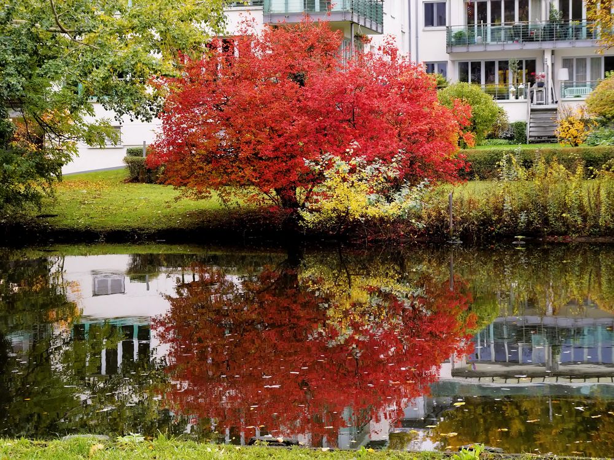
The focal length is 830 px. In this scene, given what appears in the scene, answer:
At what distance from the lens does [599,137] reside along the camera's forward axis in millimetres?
33312

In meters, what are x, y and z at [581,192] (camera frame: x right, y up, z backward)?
(7.23, 1.00, -21.88)

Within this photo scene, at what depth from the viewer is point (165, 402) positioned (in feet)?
30.4

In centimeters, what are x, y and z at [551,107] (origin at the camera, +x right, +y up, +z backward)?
(1205, 608, -4097)

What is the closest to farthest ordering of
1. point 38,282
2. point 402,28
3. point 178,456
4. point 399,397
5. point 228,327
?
point 178,456
point 399,397
point 228,327
point 38,282
point 402,28

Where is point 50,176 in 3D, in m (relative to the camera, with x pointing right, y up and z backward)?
(-7.55, 1.58, -24.44)

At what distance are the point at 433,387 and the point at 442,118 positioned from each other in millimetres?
13270

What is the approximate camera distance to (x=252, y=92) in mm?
21281

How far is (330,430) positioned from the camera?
8258 millimetres

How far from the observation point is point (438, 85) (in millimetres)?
41312

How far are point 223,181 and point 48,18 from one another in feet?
20.5

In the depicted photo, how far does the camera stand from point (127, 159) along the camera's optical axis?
33281mm

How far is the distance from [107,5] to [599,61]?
109ft

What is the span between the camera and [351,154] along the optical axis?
2088 cm

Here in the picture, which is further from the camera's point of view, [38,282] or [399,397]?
[38,282]

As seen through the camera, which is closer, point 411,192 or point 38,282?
point 38,282

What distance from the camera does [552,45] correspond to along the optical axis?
44.2 meters

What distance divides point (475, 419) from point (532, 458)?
1.62m

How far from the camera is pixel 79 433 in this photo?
8219 mm

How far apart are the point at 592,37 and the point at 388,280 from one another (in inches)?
1264

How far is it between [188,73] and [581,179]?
11.0m

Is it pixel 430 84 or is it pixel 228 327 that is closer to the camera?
pixel 228 327

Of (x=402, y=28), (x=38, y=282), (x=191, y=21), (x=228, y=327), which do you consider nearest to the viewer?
(x=228, y=327)
